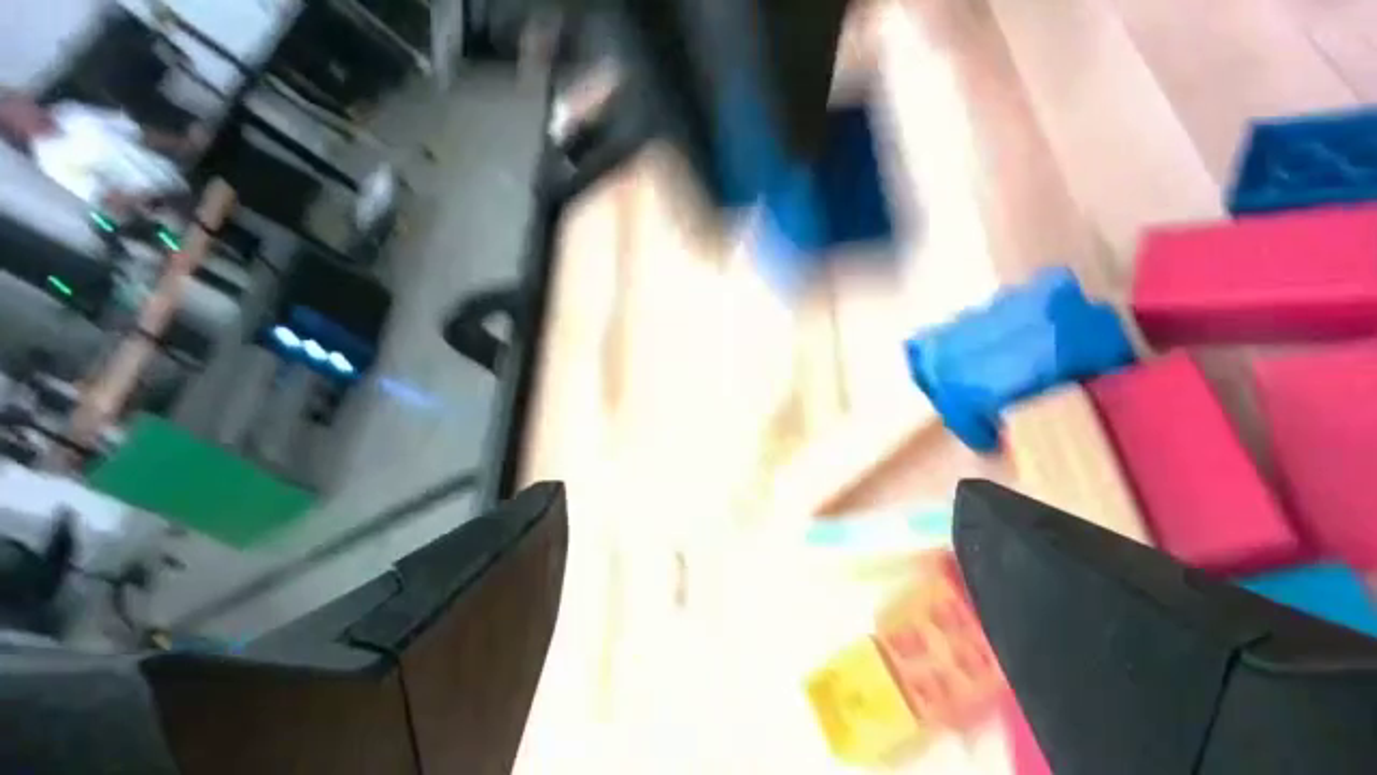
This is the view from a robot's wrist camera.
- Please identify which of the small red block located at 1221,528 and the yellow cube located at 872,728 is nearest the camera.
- The small red block
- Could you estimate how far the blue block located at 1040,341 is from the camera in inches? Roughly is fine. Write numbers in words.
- Nine inches
